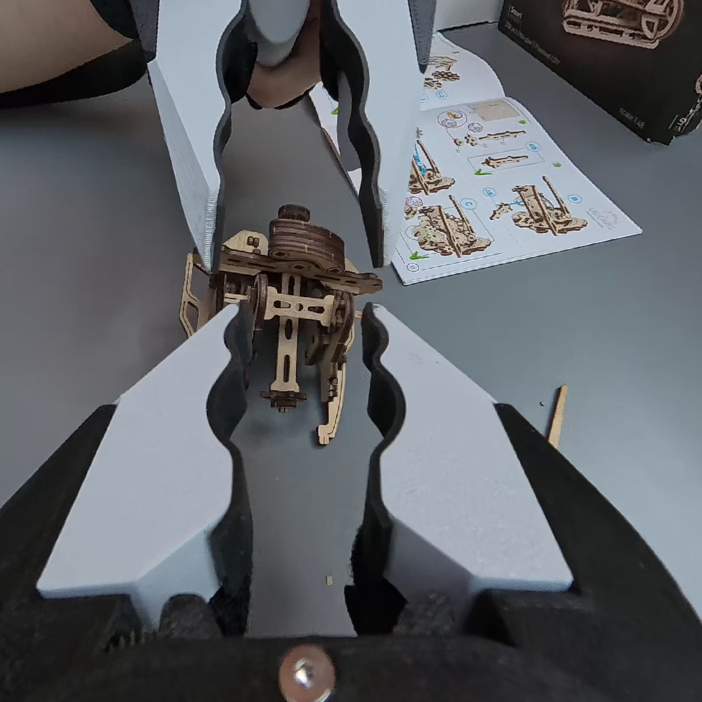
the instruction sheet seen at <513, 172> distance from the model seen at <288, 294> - 20.3cm
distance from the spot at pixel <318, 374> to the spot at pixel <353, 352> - 2.0cm
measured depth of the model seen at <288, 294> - 17.0cm
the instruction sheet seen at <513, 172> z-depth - 30.4cm
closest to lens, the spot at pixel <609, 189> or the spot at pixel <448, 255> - the spot at pixel <448, 255>
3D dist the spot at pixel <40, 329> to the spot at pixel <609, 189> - 32.8cm
